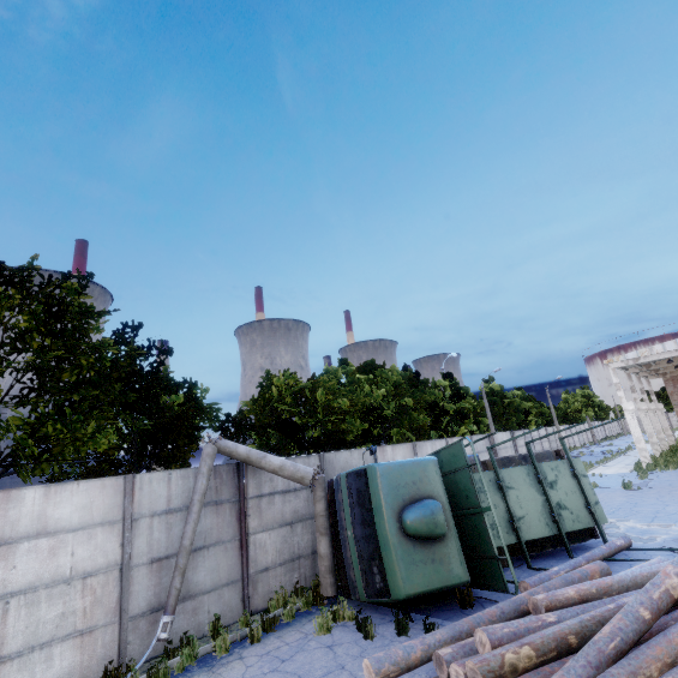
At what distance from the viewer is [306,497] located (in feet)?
39.3

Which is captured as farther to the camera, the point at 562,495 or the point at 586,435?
the point at 586,435

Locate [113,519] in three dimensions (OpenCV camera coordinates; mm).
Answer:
(-4975, 3975, 8410)

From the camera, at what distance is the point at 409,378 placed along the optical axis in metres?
28.1

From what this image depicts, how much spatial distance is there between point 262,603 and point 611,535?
11.6 metres

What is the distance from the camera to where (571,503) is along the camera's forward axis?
12.4 metres

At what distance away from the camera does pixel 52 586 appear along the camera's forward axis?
7.38m

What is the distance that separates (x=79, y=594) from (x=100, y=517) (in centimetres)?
137

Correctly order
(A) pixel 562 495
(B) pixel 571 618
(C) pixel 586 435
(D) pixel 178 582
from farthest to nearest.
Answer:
(C) pixel 586 435 > (A) pixel 562 495 > (D) pixel 178 582 > (B) pixel 571 618

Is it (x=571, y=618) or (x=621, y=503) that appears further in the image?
(x=621, y=503)

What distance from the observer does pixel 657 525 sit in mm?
14084

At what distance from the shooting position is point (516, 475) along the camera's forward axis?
489 inches

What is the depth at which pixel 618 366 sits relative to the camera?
31.3 metres

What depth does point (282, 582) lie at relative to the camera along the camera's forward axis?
35.3ft

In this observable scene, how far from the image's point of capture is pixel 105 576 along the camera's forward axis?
8.00 metres

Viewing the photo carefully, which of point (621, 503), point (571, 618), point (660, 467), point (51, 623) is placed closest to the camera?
point (571, 618)

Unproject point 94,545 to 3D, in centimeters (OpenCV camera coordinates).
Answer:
(-515, 434, 802)

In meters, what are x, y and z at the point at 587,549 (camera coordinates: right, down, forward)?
(7.66, 6.52, 12.30)

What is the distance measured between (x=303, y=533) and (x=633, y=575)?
25.9 ft

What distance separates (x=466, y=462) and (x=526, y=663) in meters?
4.68

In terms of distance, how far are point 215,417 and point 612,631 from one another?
565 inches

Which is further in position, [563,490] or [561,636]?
[563,490]

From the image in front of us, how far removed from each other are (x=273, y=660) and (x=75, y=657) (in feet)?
12.3
